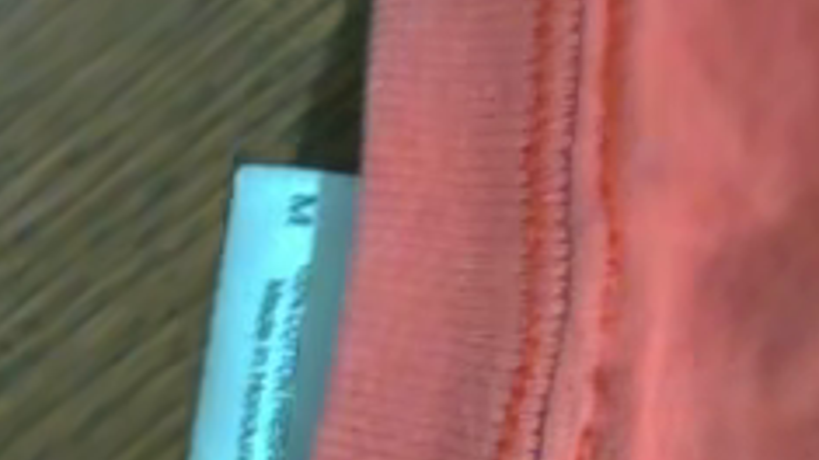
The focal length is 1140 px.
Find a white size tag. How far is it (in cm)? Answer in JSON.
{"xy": [266, 350], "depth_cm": 10.9}
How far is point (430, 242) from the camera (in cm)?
10.6
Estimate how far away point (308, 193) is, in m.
0.11
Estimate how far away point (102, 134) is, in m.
0.11
